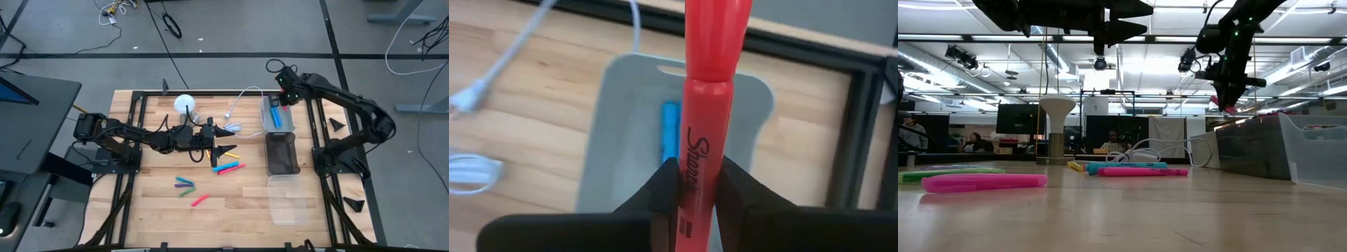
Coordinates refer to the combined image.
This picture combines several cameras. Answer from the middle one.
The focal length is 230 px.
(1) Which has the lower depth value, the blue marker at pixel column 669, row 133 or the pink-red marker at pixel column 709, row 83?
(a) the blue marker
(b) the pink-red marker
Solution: (b) the pink-red marker
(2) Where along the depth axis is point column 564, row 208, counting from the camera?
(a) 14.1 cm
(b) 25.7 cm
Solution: (b) 25.7 cm
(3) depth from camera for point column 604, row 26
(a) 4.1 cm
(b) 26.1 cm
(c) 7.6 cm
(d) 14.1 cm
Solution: (b) 26.1 cm
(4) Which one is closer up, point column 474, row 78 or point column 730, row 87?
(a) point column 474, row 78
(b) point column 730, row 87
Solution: (b) point column 730, row 87
